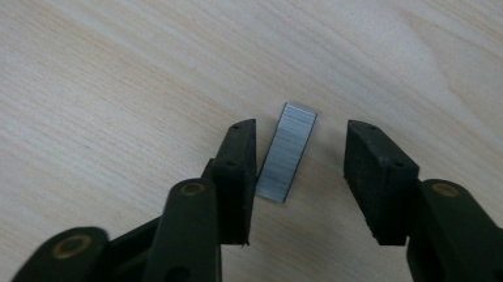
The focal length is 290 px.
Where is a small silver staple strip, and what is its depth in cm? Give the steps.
Pixel: (297, 120)
Edge pixels: (269, 197), (302, 106)
Size in pixels = √((302 − 269)² + (197 − 106)²) = 97 px
Physical size ≈ 3.7 cm
Depth = focal length × physical size ÷ size in pixels = 290 × 3.7 ÷ 97 = 11.1 cm
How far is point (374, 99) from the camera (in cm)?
11.4
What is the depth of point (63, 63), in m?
0.109
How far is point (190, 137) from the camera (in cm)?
11.1
